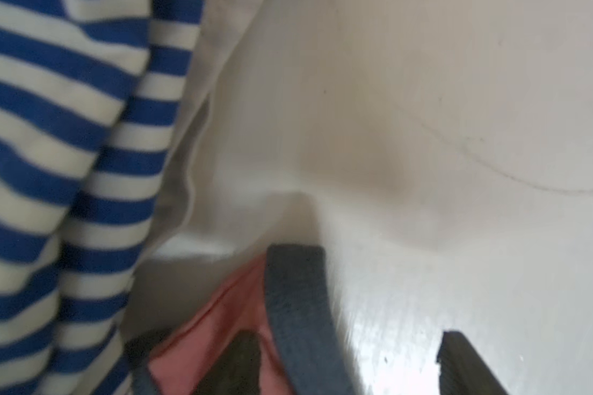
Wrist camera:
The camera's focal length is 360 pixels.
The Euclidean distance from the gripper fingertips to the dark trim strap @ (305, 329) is 1.7 cm.
